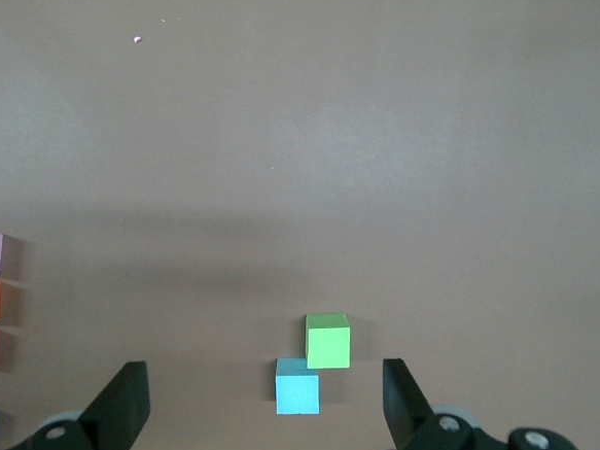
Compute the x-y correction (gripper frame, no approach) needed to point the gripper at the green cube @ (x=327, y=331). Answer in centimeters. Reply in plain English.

To line the gripper up with the green cube @ (x=327, y=331) in its own frame, it should move 6.4 cm right and 14.1 cm down.

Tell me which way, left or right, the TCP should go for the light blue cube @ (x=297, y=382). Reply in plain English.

The light blue cube @ (x=297, y=382) lies to the gripper's right.

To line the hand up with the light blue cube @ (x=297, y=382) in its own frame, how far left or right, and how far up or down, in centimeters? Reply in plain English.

The in-plane displacement from the gripper axis to the light blue cube @ (x=297, y=382) amounts to 2.2 cm right and 21.8 cm down.

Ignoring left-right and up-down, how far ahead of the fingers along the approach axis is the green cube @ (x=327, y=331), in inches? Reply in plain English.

The green cube @ (x=327, y=331) lies ahead of the gripper tips, along the gripper axis, by 14.9 in.

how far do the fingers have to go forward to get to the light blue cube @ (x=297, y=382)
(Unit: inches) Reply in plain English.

The fingertips would draw level with the light blue cube @ (x=297, y=382) after a forward move of 15.0 in.

